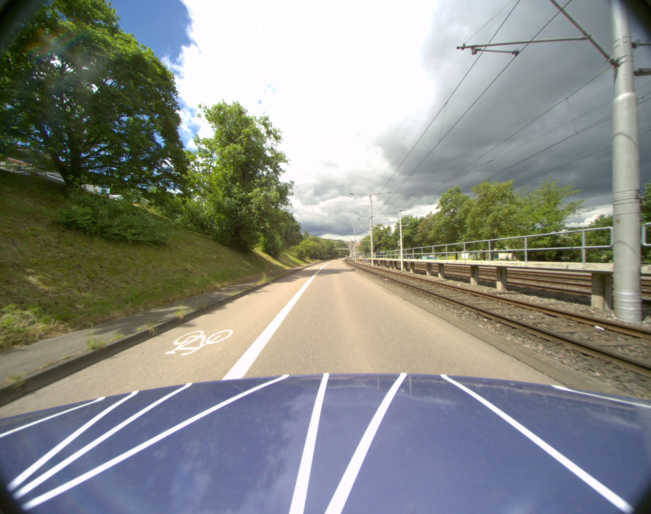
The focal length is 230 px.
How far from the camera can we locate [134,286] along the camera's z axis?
756 centimetres

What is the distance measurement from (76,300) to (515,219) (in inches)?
1225

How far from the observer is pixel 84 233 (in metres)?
8.14

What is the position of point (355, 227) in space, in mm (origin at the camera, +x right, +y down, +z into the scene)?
(8118, -9217, 65180)

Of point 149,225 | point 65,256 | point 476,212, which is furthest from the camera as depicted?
point 476,212

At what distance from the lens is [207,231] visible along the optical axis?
827 inches

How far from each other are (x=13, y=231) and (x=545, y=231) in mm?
45973

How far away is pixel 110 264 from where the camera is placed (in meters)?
7.87

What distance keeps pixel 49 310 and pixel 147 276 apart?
3.72m

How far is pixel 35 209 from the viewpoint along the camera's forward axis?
9229mm

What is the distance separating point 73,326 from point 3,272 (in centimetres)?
234

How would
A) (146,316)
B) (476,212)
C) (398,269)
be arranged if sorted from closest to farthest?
(146,316), (398,269), (476,212)

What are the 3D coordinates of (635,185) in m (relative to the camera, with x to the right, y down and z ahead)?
(6.25, -1.50, 4.63)

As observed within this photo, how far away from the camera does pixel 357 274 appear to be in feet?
65.6

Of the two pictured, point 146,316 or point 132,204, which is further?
point 132,204

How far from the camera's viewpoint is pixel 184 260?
1199cm

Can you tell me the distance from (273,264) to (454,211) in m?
25.4

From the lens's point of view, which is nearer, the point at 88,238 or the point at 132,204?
the point at 88,238

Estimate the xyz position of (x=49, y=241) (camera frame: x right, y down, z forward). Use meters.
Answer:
(-8.43, -0.54, 6.96)

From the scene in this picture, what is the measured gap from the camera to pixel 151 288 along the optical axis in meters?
7.92

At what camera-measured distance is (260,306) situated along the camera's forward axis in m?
8.29

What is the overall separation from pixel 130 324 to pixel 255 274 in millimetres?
11629

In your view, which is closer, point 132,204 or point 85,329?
point 85,329
